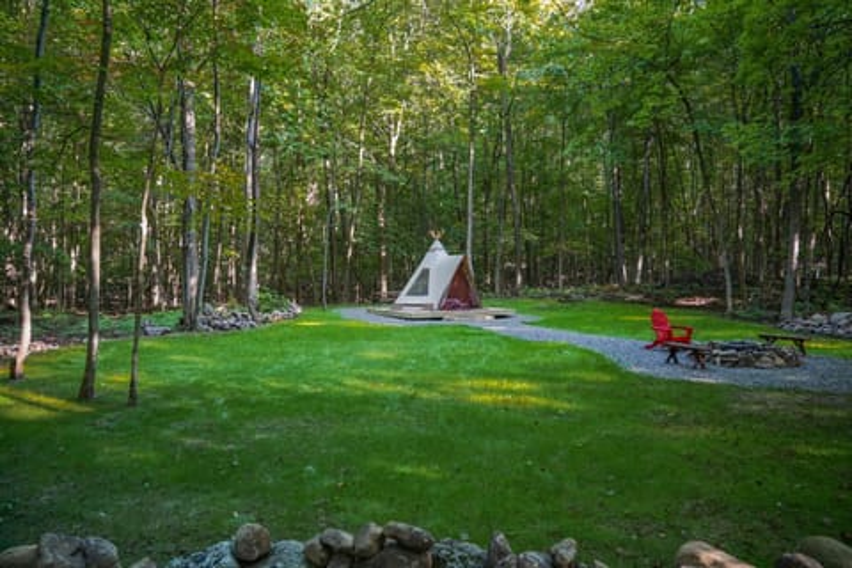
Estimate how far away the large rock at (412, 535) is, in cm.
329.7
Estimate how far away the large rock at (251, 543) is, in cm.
335.5
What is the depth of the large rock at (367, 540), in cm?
329.5
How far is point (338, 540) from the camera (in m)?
3.314
